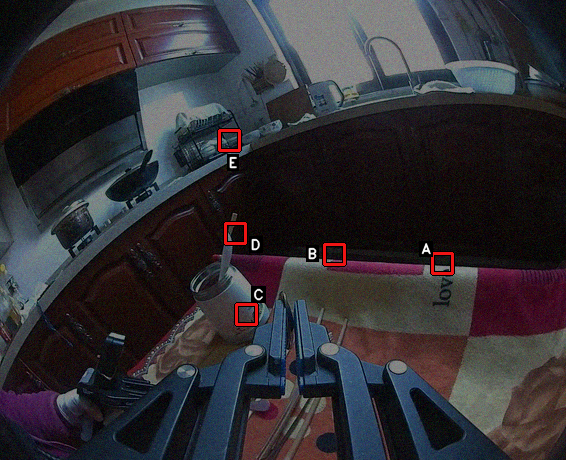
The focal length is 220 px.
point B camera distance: 1285 millimeters
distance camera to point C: 351 millimeters
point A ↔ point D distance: 1089 millimeters
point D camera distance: 1112 millimeters
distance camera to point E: 1397 millimeters
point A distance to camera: 890 millimeters
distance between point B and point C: 1006 millimeters
